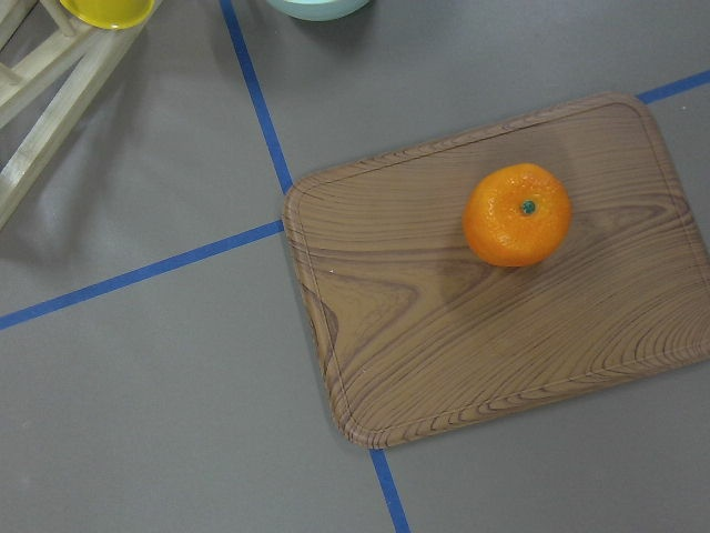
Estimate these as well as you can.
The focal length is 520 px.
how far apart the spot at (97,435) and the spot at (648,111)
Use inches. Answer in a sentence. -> The distance separating the spot at (97,435) and the spot at (648,111) is roughly 19.4 in.
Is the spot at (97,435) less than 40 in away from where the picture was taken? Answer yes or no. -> yes
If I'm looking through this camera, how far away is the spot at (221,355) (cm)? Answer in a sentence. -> From the viewpoint of this photo, the spot at (221,355) is 39.5 cm away.
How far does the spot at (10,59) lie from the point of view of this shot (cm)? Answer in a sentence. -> The spot at (10,59) sits 44.6 cm from the camera.
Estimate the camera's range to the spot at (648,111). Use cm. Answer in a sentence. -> The distance from the camera to the spot at (648,111) is 40.4 cm.
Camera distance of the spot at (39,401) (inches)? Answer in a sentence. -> In camera coordinates, the spot at (39,401) has a depth of 15.5 in.
